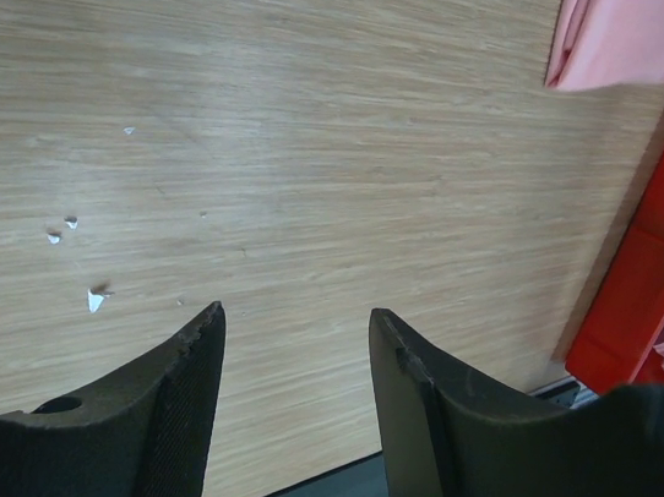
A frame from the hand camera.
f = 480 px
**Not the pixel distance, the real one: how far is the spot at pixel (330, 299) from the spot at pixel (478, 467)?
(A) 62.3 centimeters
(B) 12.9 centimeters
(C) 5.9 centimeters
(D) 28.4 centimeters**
(D) 28.4 centimeters

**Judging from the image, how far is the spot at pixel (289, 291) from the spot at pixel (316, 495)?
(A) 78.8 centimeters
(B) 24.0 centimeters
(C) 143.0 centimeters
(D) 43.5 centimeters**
(B) 24.0 centimeters

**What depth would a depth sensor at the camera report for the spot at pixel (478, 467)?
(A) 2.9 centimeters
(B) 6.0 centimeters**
(B) 6.0 centimeters

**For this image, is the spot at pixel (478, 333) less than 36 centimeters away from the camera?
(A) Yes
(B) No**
(B) No

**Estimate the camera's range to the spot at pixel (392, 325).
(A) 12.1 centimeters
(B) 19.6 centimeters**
(A) 12.1 centimeters

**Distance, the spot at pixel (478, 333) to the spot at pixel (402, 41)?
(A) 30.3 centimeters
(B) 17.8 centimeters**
(A) 30.3 centimeters

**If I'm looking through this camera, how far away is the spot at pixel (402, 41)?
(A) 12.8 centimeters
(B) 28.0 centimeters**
(B) 28.0 centimeters

